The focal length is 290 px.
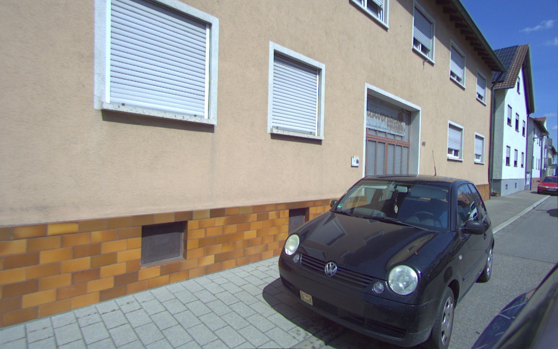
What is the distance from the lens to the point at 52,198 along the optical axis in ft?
9.04

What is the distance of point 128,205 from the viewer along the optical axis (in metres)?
3.23

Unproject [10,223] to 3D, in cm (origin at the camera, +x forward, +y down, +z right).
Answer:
(253, 44, -232)

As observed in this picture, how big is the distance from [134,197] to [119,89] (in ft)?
3.81

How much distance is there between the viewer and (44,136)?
8.87 ft

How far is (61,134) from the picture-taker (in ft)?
9.21

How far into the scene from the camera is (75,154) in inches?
113

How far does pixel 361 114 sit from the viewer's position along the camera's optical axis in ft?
21.4

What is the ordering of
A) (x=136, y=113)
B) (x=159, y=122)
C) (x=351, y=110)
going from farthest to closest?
(x=351, y=110), (x=159, y=122), (x=136, y=113)

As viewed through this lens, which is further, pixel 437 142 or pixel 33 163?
pixel 437 142

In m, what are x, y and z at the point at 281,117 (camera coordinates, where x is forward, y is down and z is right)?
(4.97, -0.88, 0.10)

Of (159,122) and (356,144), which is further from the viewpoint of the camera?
(356,144)

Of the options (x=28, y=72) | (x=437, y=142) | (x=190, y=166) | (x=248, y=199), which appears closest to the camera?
(x=28, y=72)

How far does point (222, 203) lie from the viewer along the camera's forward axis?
407 centimetres

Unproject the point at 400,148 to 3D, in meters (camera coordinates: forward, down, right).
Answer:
(8.62, -0.65, 3.74)

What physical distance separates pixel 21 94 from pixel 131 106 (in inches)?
42.9

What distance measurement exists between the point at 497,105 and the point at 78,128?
23334mm

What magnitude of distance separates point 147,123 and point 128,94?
14.3 inches

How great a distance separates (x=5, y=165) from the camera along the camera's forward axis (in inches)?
99.7

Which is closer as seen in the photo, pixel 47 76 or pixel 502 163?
pixel 47 76

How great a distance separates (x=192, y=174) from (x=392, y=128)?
638cm

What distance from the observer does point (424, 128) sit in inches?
363

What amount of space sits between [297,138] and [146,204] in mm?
2749
